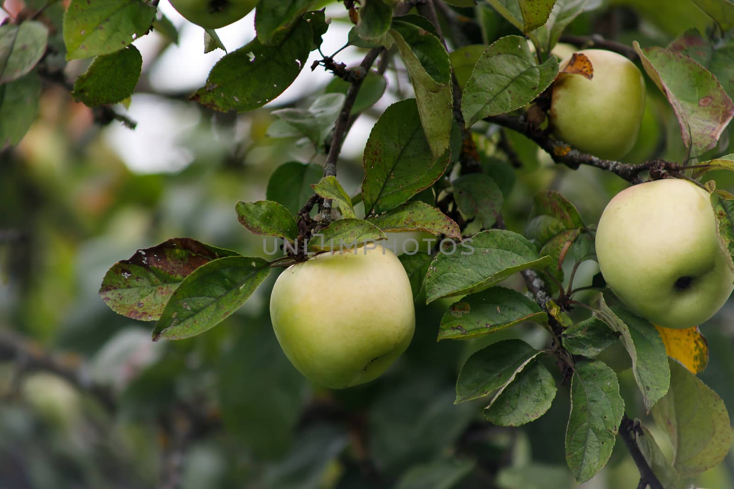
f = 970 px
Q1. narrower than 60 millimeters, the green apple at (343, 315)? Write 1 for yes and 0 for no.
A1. 0

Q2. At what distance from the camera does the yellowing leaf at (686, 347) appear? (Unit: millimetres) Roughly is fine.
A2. 542

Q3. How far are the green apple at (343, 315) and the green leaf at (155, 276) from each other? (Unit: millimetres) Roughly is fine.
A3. 97

